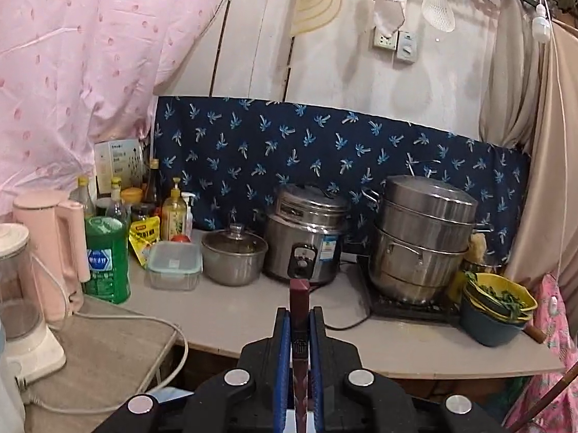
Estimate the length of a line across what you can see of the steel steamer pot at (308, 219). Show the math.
True size ≈ 21.7 cm
Edges: (266, 227), (342, 239)
Size in pixels = √((342 - 266)² + (239 - 227)²) = 77 px
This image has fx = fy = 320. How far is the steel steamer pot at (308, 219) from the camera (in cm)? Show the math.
Distance from the camera = focal length × true size / size in pixels = 320 × 21.7 / 77 = 90.2 cm
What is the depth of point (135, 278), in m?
0.772
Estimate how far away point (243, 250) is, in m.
0.836
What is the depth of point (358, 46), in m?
1.034
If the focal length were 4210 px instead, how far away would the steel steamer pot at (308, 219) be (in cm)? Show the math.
Distance from the camera = focal length × true size / size in pixels = 4210 × 21.7 / 77 = 1186.5 cm
